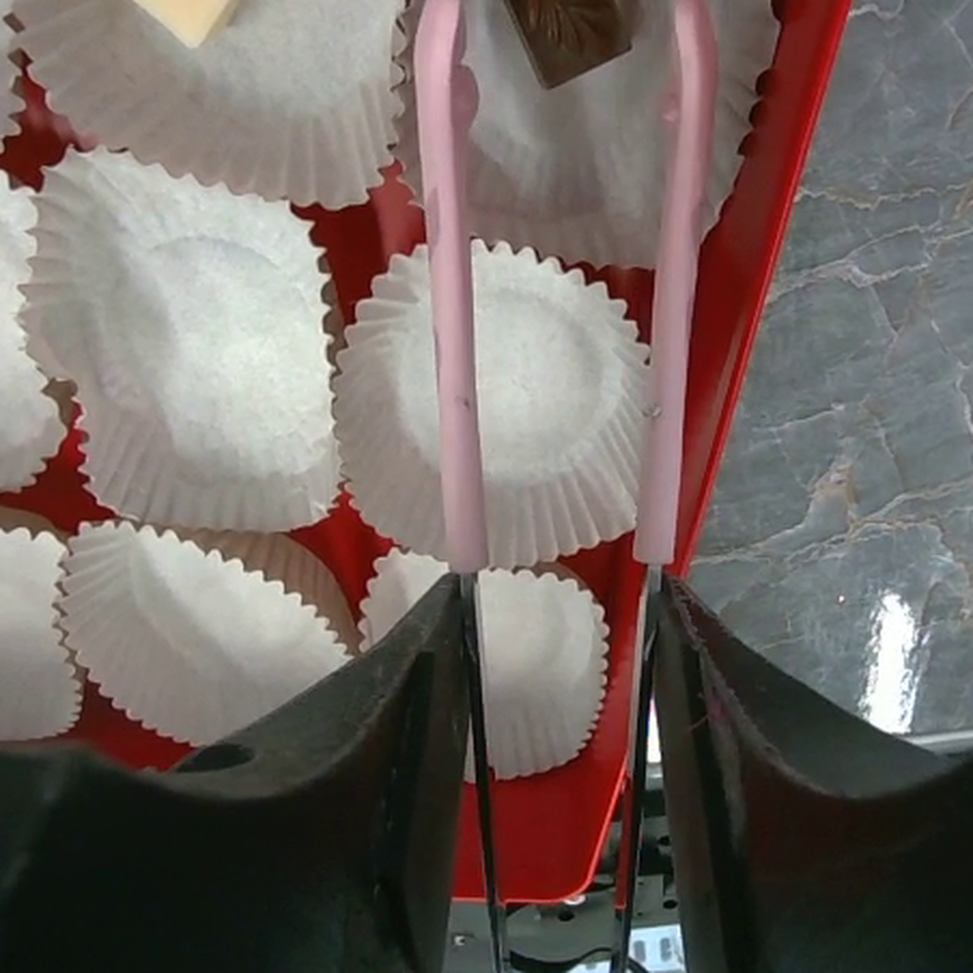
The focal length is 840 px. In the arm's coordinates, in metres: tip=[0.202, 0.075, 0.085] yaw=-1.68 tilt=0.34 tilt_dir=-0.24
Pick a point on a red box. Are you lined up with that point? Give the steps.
Red box: at (556, 814)
Where the gripper would land: (549, 412)
Offset right in the image: about 0.000 m
Offset up in the image: about -0.116 m
Image right, in the arm's axes = (cos(yaw), sin(yaw)) = (cos(-1.68), sin(-1.68)) = (-0.109, -0.994)
Image up, in the arm's axes = (-sin(yaw), cos(yaw)) = (0.994, -0.109)
Move = offset right * image right + offset up * image up = 0.000 * (-0.109, -0.994) + (-0.116) * (0.994, -0.109) = (-0.115, 0.013) m
Goal = tip + move = (0.202, 0.075) + (-0.115, 0.013) = (0.087, 0.088) m
Distance to move = sqrt((-0.115)^2 + 0.013^2) = 0.116 m
Lined up (within 0.02 m)? 0.116 >= 0.02, so no
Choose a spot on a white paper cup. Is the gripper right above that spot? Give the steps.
White paper cup: at (560, 354)
Where the gripper would land: (549, 412)
Offset right in the image: about 0.003 m
Offset up in the image: about 0.014 m
Image right, in the arm's axes = (cos(yaw), sin(yaw)) = (cos(-1.68), sin(-1.68)) = (-0.109, -0.994)
Image up, in the arm's axes = (-sin(yaw), cos(yaw)) = (0.994, -0.109)
Move = offset right * image right + offset up * image up = 0.003 * (-0.109, -0.994) + 0.014 * (0.994, -0.109) = (0.014, -0.005) m
Goal = tip + move = (0.202, 0.075) + (0.014, -0.005) = (0.216, 0.070) m
Distance to move = sqrt(0.014^2 + (-0.005)^2) = 0.015 m
Lined up (within 0.02 m)? 0.015 < 0.02, so yes
